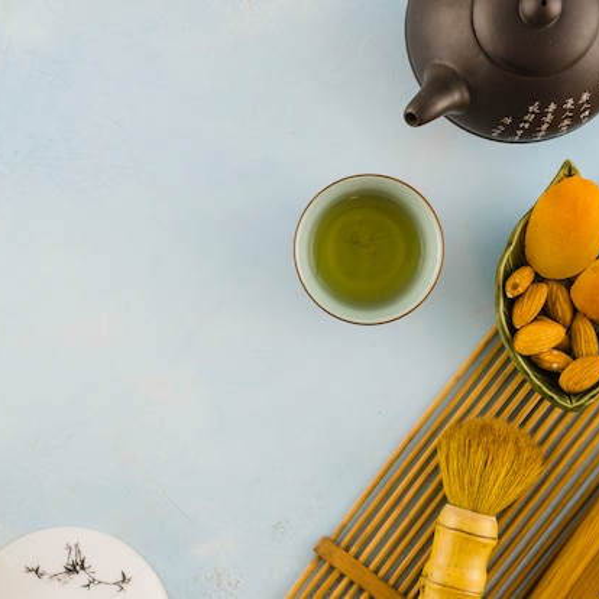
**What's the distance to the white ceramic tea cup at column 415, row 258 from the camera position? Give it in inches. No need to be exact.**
24 in

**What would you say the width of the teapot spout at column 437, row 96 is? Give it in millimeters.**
21 mm

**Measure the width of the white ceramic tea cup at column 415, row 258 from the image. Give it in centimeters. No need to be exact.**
7 cm

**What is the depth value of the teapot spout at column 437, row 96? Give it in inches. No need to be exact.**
21 in

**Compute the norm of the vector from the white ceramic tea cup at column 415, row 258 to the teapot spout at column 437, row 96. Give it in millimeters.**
89 mm

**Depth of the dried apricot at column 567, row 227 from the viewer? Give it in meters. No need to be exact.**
0.56 m

